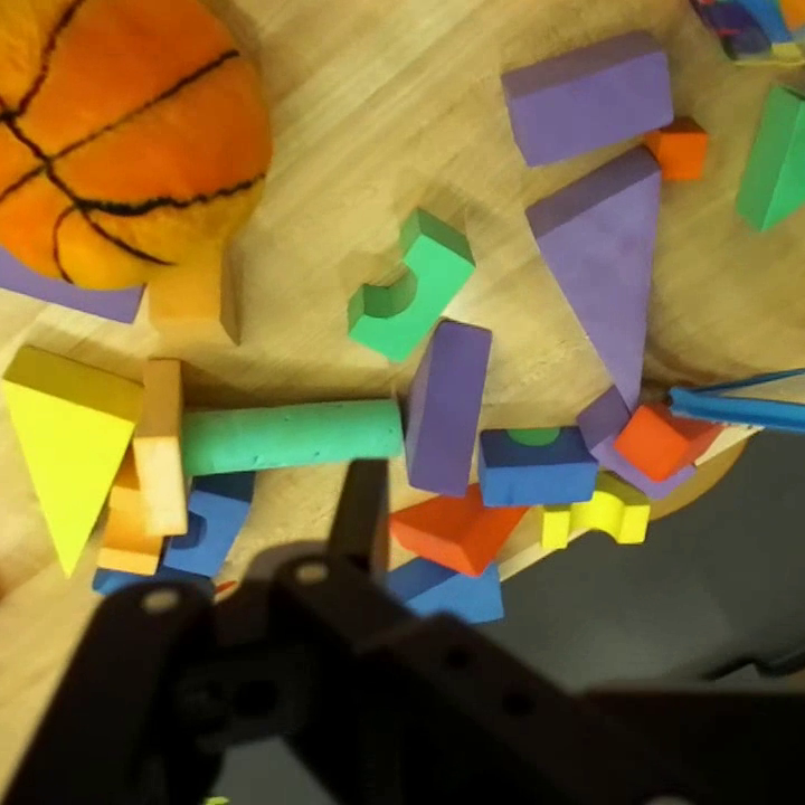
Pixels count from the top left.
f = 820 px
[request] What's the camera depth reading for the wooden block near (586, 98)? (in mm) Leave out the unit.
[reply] 385
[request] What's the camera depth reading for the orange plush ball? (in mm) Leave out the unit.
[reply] 303
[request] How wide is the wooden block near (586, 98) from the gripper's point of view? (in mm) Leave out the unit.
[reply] 48
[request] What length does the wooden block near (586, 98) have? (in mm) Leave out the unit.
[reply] 76
